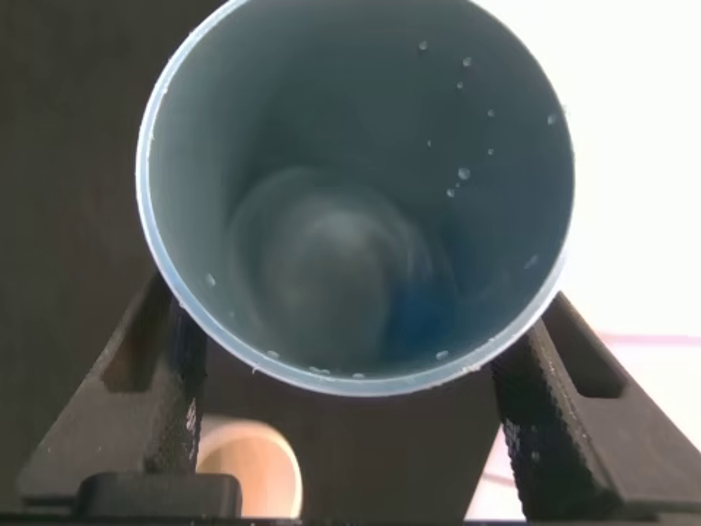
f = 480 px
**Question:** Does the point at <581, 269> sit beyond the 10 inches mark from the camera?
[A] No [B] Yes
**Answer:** B

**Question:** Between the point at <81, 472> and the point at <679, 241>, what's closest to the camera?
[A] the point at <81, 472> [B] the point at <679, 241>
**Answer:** A

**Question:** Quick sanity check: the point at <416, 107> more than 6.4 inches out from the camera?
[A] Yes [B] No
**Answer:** B

